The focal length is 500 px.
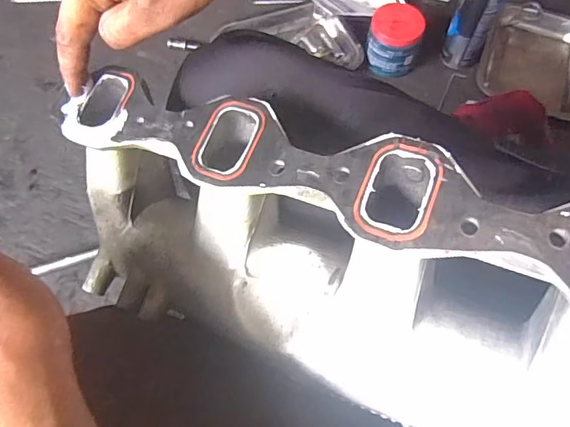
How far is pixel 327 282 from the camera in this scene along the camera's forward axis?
11.87 inches

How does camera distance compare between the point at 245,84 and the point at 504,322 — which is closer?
the point at 504,322

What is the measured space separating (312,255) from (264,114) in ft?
0.303

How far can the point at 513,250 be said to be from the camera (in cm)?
23.0

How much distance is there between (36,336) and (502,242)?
0.211 metres

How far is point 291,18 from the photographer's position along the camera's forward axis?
2.991 feet

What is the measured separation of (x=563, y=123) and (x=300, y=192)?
0.726 meters

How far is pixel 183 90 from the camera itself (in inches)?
13.61

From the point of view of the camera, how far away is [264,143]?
0.287 m

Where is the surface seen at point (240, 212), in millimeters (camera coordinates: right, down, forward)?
(-27, -3, 313)

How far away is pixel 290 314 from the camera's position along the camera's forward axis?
1.001ft

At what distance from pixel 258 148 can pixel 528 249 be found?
14.9cm

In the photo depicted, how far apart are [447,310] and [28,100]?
2.746ft

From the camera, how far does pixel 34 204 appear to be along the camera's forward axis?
2.603ft

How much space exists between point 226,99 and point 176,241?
10.1 cm

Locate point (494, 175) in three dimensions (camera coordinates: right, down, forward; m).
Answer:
(0.148, -0.028, 0.347)

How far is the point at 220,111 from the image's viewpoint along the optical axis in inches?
11.93

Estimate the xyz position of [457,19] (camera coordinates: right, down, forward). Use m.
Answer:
(0.296, -0.335, 0.803)

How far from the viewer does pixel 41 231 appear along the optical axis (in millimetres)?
780
